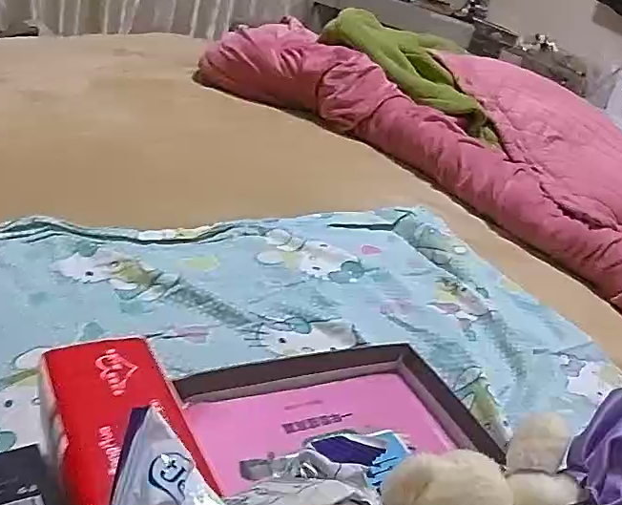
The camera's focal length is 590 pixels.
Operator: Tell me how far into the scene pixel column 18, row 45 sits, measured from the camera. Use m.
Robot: Roughly 1.420 m from the viewpoint.
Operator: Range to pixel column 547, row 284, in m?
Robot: Roughly 0.788 m.
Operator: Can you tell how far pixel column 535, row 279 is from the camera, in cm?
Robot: 79.1 cm or so.
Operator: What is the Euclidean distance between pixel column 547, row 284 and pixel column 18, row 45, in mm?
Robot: Roughly 1423 mm in a straight line.
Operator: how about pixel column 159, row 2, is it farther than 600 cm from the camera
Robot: nope
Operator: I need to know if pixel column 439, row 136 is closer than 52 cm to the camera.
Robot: nope
